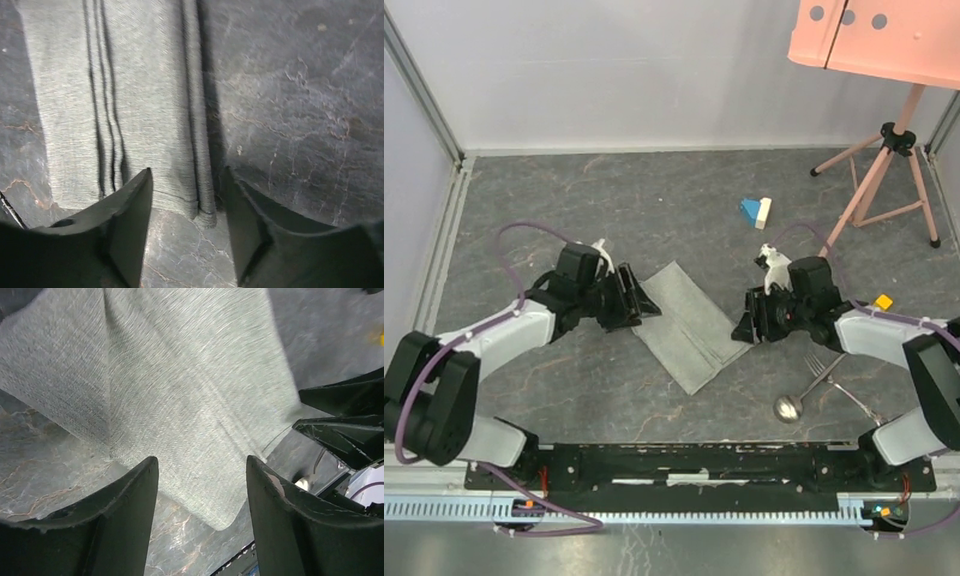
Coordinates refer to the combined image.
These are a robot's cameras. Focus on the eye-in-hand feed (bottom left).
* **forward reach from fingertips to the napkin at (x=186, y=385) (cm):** 6.1
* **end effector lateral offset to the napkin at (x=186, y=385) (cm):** 1.0 to the left
